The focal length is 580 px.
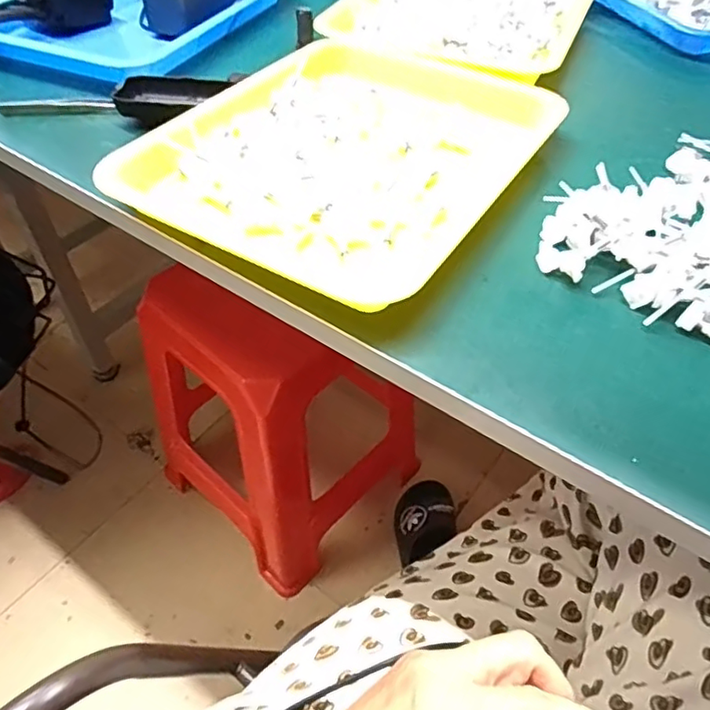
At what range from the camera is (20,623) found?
94.5cm

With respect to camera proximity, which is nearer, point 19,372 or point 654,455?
point 654,455

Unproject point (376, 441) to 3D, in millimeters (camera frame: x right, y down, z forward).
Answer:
(35, 140, 940)

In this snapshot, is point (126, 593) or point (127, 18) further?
point (126, 593)

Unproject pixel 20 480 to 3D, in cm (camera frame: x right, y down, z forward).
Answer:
(-62.5, 23.4, 108.9)

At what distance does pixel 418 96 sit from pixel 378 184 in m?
0.16

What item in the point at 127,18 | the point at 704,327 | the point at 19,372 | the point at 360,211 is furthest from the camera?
the point at 19,372

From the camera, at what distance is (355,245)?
0.40 meters

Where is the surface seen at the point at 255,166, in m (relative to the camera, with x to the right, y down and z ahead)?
(-0.078, -0.147, 0.457)

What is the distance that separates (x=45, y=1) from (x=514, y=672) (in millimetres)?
765

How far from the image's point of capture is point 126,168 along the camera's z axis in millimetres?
430

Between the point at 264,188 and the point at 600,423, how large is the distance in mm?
286

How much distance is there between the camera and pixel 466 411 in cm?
33.2

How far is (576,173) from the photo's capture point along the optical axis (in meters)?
0.48

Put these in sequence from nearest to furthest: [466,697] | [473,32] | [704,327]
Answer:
[466,697], [704,327], [473,32]

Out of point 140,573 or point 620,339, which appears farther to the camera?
point 140,573

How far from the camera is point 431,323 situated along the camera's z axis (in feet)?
1.20

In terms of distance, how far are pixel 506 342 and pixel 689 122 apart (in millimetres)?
349

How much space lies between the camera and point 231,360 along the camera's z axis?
0.70 meters

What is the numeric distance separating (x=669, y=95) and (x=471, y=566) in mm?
491

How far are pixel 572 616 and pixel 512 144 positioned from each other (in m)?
0.39

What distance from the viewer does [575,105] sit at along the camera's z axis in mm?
553

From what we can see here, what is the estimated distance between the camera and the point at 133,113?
0.52 meters
